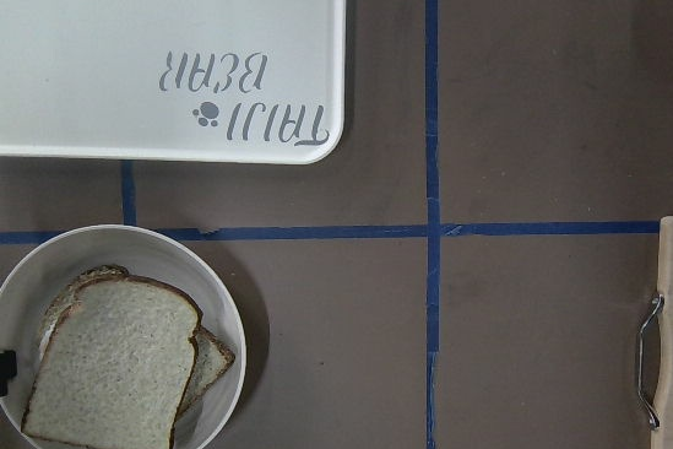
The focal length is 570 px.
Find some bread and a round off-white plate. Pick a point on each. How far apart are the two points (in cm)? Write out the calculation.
Bread: pixel (118, 360), depth ≈ 42.3 cm
Round off-white plate: pixel (148, 253), depth ≈ 45.1 cm
Gap in the image plane ≈ 8.0 cm
Depth gap = 45.1 − 42.3 = 2.8 cm
Straight-line distance = √(gap in the image plane² + depth gap²) = √(8.0² + 2.8²) = 8.5 cm
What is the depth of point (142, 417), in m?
0.432
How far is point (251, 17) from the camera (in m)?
0.445
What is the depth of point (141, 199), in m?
0.458
